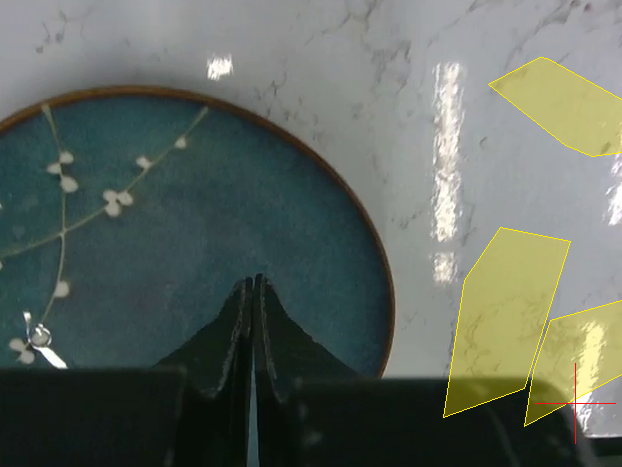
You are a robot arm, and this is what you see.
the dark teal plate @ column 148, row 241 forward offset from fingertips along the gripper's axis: 2.0 in.
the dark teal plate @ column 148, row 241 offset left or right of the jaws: 2.0 in to the left.
